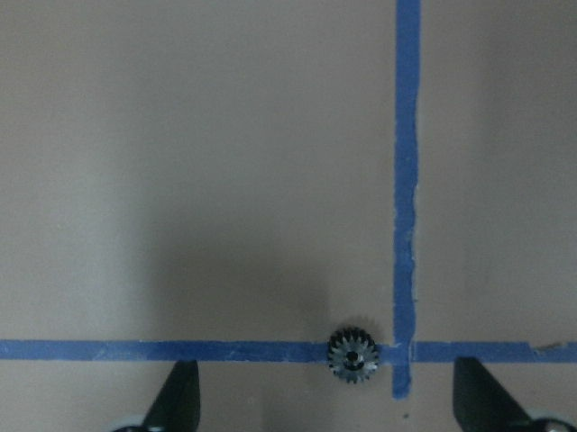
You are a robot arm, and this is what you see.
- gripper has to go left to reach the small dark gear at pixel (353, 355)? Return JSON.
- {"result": false}
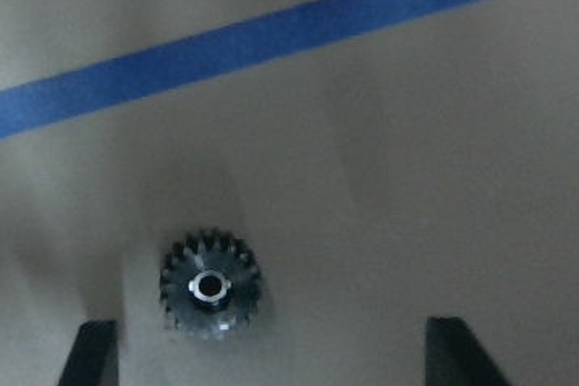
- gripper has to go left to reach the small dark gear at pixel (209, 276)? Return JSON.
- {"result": true}
